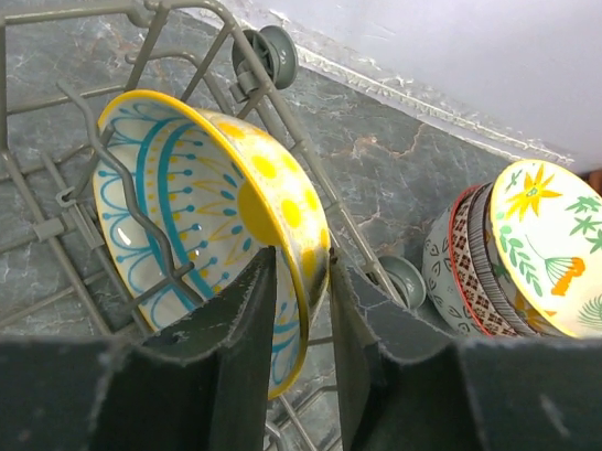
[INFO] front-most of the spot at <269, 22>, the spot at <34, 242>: the spot at <34, 242>
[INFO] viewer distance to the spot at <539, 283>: 29.5 cm
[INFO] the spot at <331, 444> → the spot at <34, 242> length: 18.7 cm
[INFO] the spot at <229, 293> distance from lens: 10.2 cm
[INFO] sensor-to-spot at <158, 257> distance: 20.7 cm
